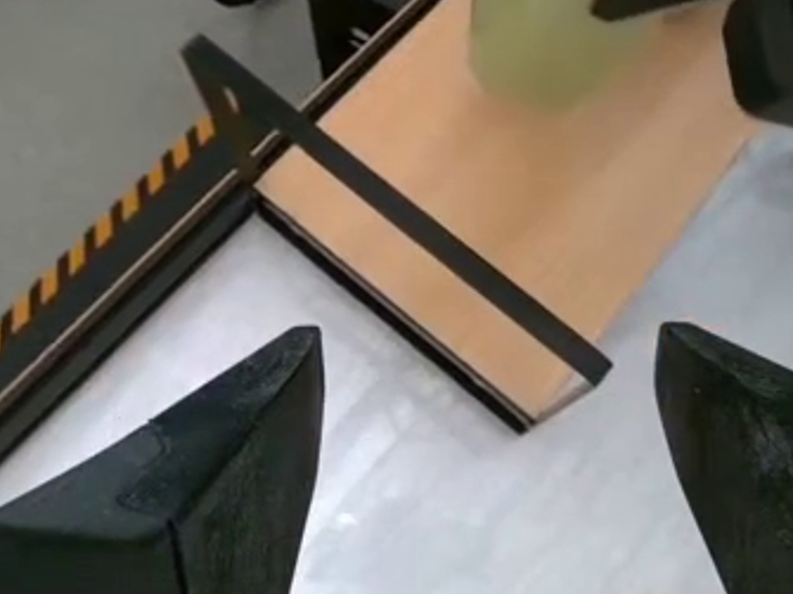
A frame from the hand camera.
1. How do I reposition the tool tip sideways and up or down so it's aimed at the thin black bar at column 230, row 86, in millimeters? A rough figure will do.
left by 86 mm and up by 5 mm
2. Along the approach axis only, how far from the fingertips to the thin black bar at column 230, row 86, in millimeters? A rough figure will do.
203 mm
